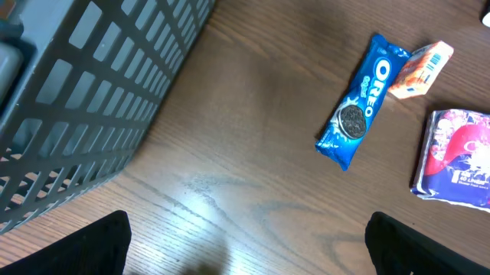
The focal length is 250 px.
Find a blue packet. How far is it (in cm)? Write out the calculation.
Location: (387, 57)
Endpoints: (330, 156), (392, 44)
Span in pixels = √((392 - 330)² + (156 - 44)²) = 128 px
True span ≈ 19.0 cm
Depth = focal length × true span / span in pixels = 250 × 19.0 / 128 = 37.1 cm
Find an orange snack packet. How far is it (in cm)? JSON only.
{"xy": [421, 69], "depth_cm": 32.2}
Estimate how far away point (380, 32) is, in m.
0.382
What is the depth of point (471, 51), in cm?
38.6
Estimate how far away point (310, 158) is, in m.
0.369
